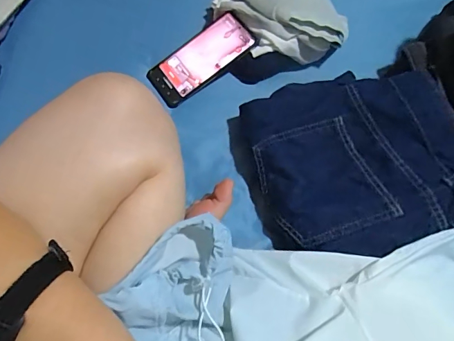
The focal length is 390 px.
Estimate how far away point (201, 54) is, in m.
0.602
